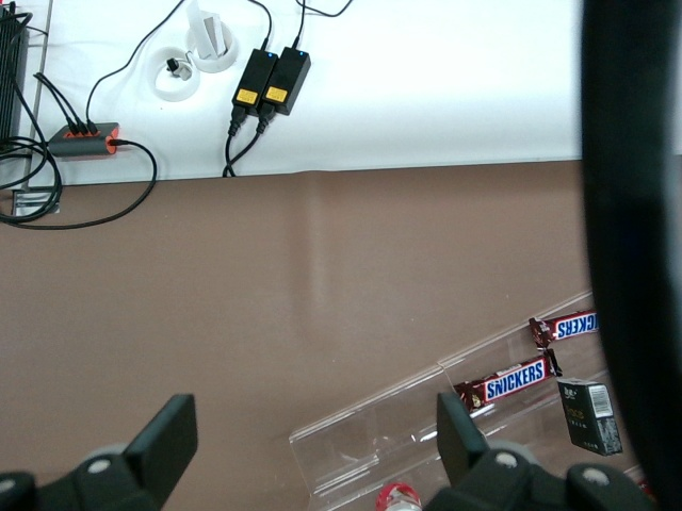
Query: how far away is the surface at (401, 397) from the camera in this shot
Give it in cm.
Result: approximately 56.2 centimetres
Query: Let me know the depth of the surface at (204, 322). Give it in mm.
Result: approximately 594 millimetres
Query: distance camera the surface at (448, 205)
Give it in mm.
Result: approximately 664 millimetres
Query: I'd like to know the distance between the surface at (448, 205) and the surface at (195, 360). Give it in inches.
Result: approximately 17.2 inches
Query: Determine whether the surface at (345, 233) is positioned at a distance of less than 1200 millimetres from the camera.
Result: yes
